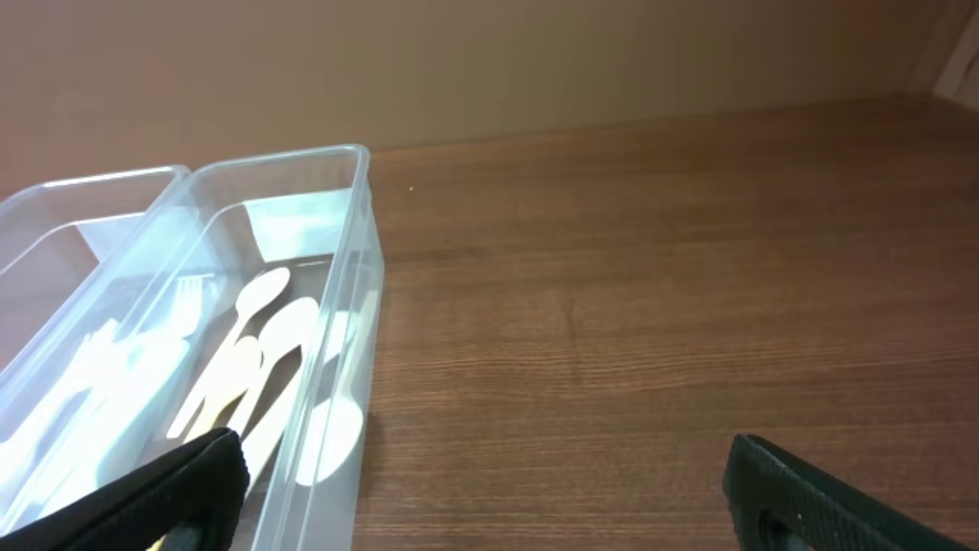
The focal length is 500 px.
Operator: Give the along-axis distance from the fingertip plane to the spoon at [266, 285]. Use meters. No need to be exact. Leave out the unit.
Robot: 0.28
Operator: Is the spoon at [266, 285] right of the gripper or left of it?
Robot: left
